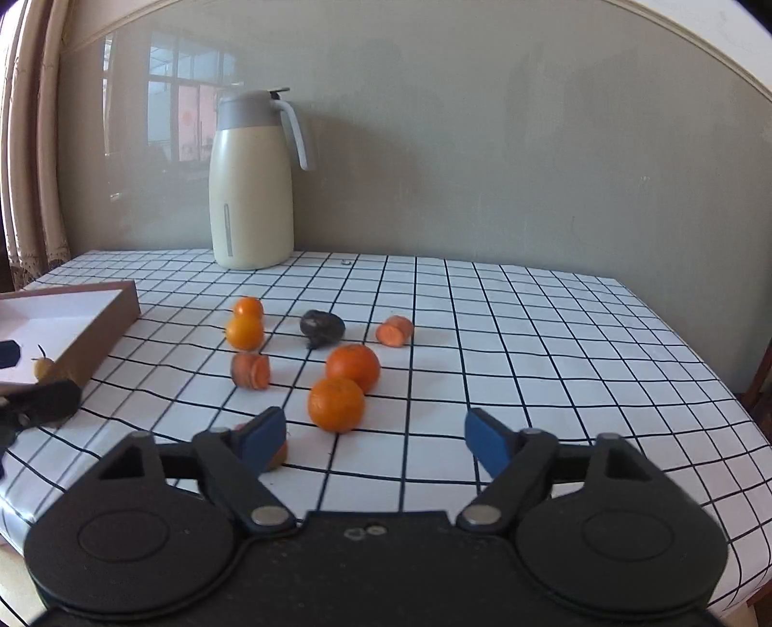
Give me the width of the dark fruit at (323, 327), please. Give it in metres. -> 0.040 m
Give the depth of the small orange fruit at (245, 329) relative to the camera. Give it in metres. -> 0.317 m
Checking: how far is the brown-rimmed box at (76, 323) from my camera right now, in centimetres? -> 34.7 cm
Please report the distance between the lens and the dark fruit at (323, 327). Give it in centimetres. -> 32.8 cm
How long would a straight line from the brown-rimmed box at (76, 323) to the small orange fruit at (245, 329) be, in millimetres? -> 273 mm
